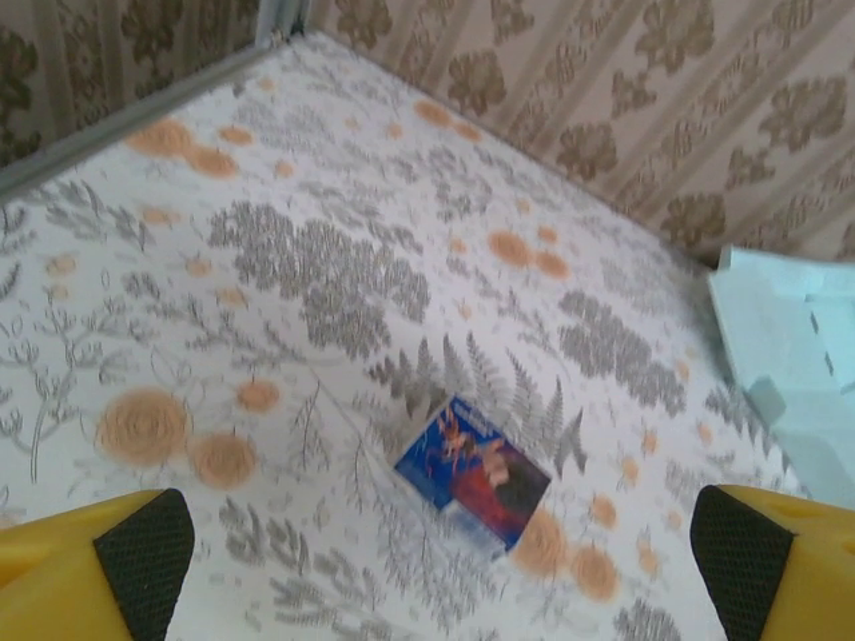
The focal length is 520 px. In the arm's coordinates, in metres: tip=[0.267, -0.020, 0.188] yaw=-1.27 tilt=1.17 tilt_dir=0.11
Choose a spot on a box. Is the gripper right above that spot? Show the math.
Box: at (461, 464)
Spot straight below the gripper: below the picture
Error right in the picture ≈ 0.079 m
Error up in the picture ≈ 0.082 m
Picture right, in the arm's axes = (cos(yaw), sin(yaw)) = (cos(-1.27), sin(-1.27)) = (0.296, -0.955)
Picture up, in the arm's axes = (-sin(yaw), cos(yaw)) = (0.955, 0.296)
Move = error right · picture right + error up · picture up = 0.079 · (0.296, -0.955) + 0.082 · (0.955, 0.296) = (0.102, -0.051) m
Goal = tip + move = (0.267, -0.020) + (0.102, -0.051) = (0.369, -0.071) m
Distance to move = √(0.102² + (-0.051)²) = 0.114 m
Lined up (within 0.02 m)? 0.114 ≥ 0.02, so no
